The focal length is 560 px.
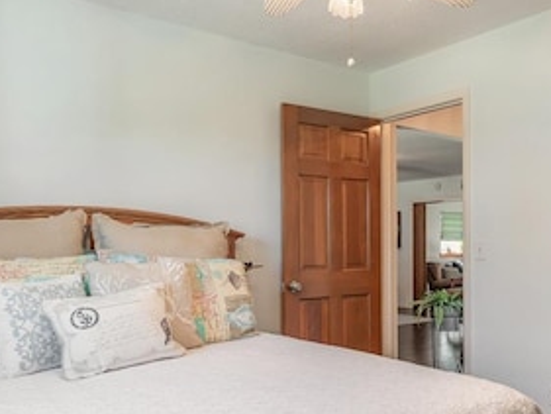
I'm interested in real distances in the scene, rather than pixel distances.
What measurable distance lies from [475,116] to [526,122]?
1.18 feet

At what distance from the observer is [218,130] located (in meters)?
3.44

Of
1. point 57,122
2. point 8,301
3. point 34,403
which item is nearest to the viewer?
point 34,403

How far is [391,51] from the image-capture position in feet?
11.7

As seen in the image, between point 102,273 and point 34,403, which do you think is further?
point 102,273

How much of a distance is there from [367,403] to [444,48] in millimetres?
2631

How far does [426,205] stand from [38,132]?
789 centimetres

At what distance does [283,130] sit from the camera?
3481mm

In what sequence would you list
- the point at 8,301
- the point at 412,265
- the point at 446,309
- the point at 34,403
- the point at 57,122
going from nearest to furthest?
the point at 34,403 < the point at 8,301 < the point at 57,122 < the point at 446,309 < the point at 412,265

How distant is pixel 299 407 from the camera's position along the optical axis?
4.68 ft

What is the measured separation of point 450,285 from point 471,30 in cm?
712

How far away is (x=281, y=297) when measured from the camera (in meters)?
3.48

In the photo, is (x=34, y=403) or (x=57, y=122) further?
(x=57, y=122)

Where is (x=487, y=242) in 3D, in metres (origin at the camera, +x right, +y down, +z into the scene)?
(1.24, 0.20, 3.07)

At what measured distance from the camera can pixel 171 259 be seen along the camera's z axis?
8.21 feet

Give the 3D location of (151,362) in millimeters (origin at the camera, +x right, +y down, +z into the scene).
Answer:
(-414, 548, 2044)

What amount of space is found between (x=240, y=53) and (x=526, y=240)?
2.02 metres

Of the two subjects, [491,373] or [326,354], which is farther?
[491,373]

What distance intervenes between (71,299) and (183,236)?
0.83 metres

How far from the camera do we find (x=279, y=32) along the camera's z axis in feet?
11.0

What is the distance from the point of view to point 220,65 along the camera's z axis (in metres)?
3.46

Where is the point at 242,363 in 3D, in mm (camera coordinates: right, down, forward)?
(-104, 555, 1988)

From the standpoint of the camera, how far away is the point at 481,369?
3050mm
